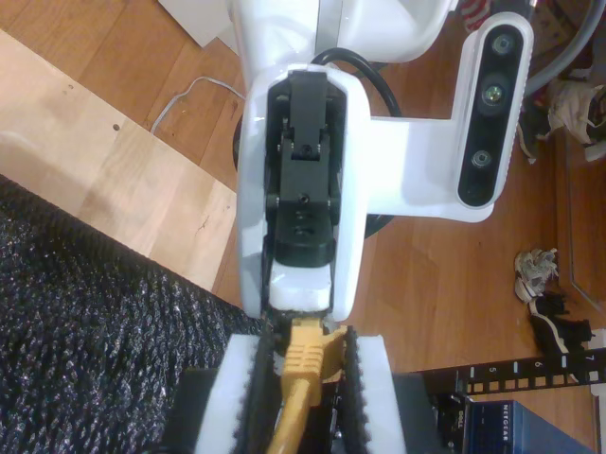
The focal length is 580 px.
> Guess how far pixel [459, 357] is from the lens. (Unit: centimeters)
About 236.4 centimeters.
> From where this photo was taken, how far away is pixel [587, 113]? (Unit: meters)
3.139 meters.
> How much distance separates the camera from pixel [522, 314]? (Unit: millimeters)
Approximately 2852 millimeters.
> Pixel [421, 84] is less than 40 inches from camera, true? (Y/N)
N
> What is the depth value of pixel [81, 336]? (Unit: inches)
The camera is 18.7 inches from pixel [81, 336].
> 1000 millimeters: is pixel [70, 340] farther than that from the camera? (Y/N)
N
